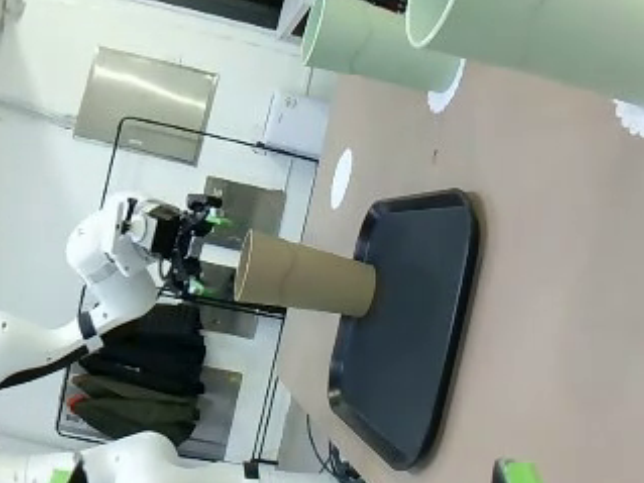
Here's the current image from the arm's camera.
1. I want to know how far the tan cup at x=279, y=273 is from the camera.
That's 830 mm.
2. From the image, estimate how long the tan cup at x=279, y=273 really is.
Somewhere around 164 mm.
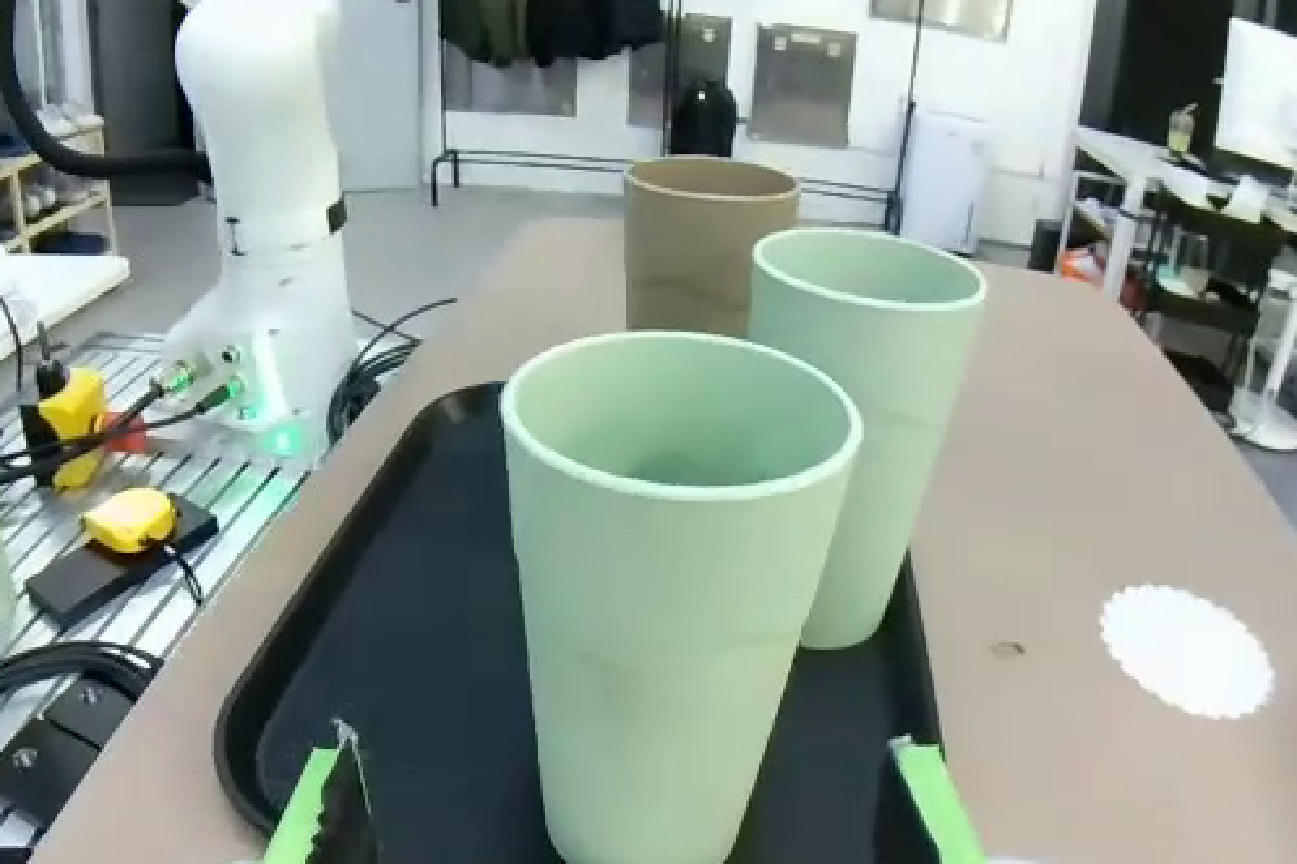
3. I want to know how far the mint cup at x=677, y=458 is from the camera.
That's 273 mm.
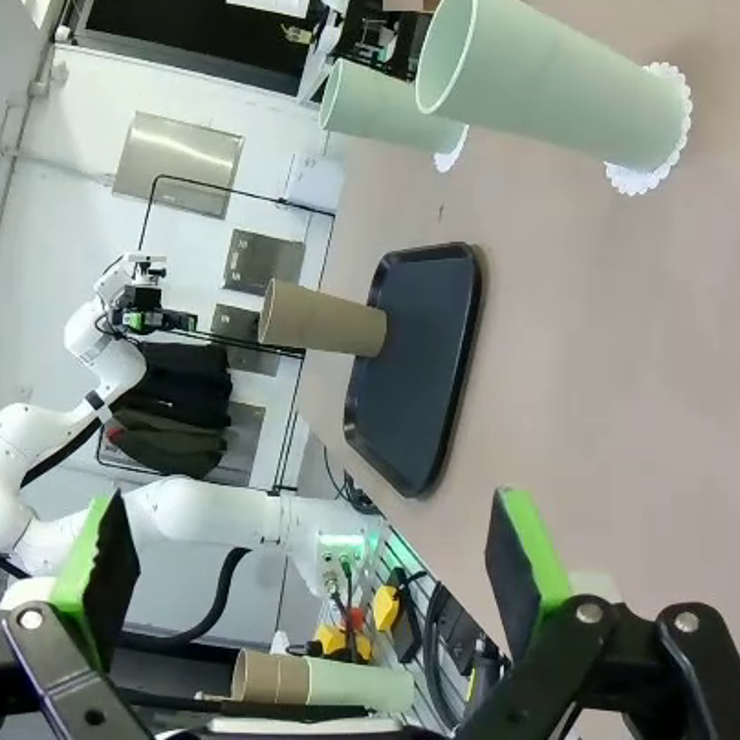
4. I want to know how far the tan cup at x=299, y=317 is from the camera.
That's 830 mm.
